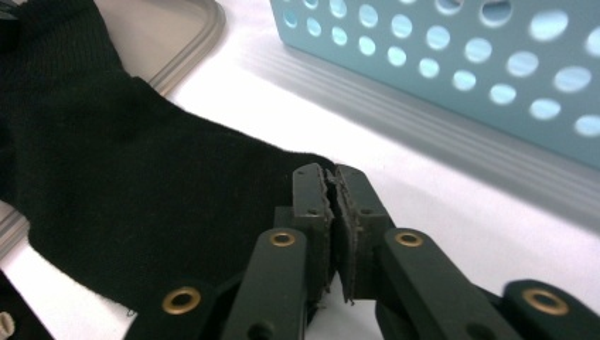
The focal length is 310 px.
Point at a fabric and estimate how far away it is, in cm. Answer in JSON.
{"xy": [146, 190], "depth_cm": 12.9}
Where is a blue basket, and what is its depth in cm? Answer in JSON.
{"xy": [497, 58], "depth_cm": 10.9}
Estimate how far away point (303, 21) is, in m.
0.154
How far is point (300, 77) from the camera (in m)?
0.168
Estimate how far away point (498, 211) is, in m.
0.120
